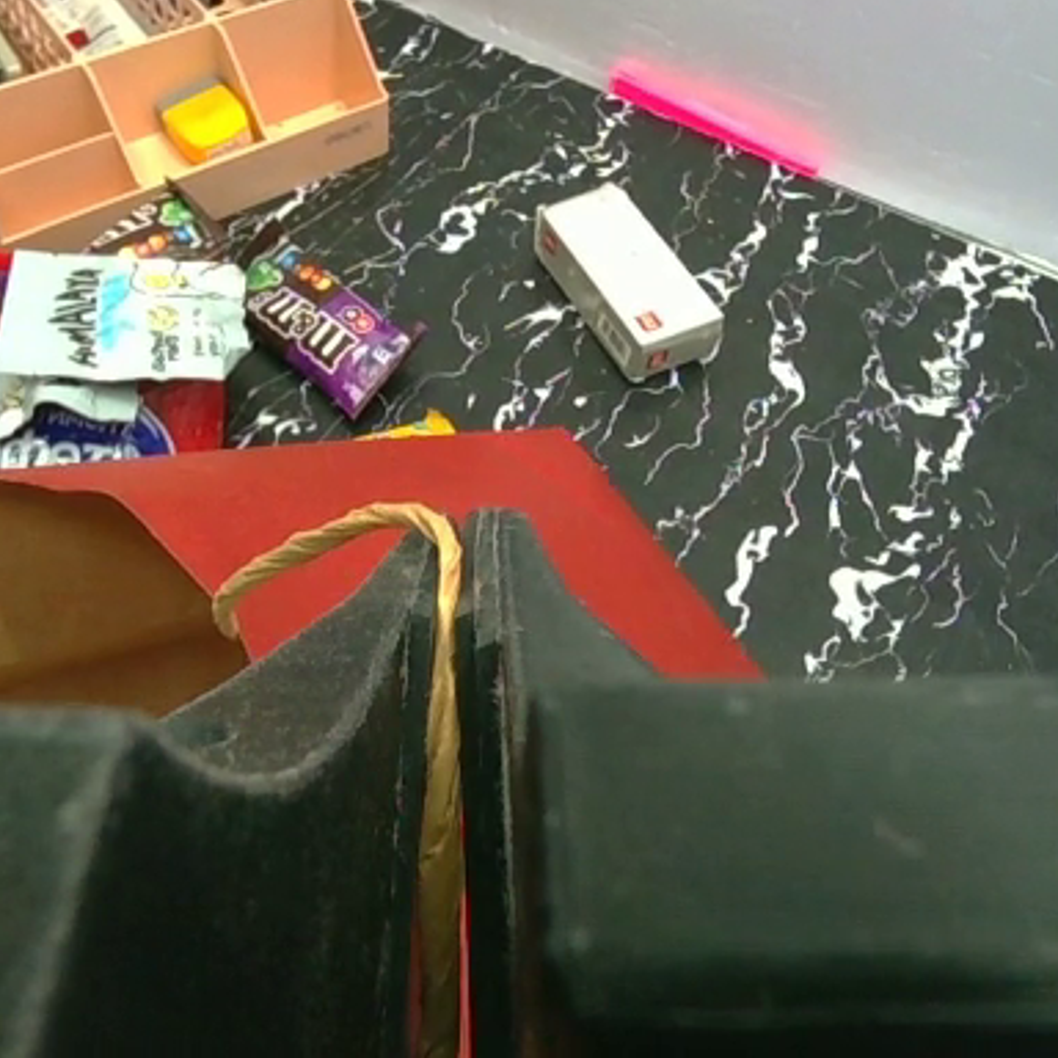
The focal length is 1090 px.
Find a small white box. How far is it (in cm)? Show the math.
Location: (626, 285)
Edge pixels: (583, 314), (671, 248)
Size in the image = √((671 - 583)² + (314 - 248)²) = 110 px
Real size ≈ 6.2 cm
Depth = focal length · real size / size in the image = 1090 · 6.2 / 110 = 61.4 cm
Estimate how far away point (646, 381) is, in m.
0.599
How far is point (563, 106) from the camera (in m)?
0.746
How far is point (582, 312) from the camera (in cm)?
62.1
